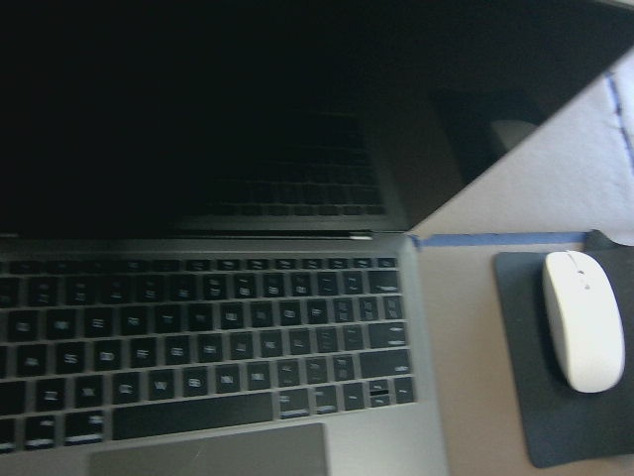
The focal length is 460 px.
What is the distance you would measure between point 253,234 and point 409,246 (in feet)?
0.404

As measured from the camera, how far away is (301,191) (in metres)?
0.262

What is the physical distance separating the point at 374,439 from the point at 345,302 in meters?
0.091

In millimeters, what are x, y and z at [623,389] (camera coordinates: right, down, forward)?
(261, 127, 391)

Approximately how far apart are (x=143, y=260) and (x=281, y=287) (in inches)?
3.46

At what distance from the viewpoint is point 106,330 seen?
0.264m

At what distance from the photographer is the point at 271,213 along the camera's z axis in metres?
0.284

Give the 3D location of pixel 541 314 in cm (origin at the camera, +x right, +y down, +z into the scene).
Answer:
(18.6, 6.1, 38.2)

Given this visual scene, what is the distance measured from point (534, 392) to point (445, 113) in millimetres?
266

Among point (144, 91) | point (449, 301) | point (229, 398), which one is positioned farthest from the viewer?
point (449, 301)

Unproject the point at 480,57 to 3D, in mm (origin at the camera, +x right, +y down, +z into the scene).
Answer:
(58, -65, 163)

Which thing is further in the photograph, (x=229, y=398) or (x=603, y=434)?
(x=603, y=434)

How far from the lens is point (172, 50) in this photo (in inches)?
5.71

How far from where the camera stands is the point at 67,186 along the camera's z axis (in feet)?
0.745

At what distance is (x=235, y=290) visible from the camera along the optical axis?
0.294 meters

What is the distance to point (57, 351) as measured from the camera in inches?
10.00

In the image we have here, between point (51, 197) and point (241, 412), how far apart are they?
16.0 centimetres

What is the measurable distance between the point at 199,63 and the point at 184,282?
16.3 centimetres

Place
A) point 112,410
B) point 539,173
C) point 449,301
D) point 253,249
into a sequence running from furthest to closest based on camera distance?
point 539,173, point 449,301, point 253,249, point 112,410

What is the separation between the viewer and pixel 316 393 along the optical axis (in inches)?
11.61

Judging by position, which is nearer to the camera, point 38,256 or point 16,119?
point 16,119

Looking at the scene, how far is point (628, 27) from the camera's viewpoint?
15.3 cm
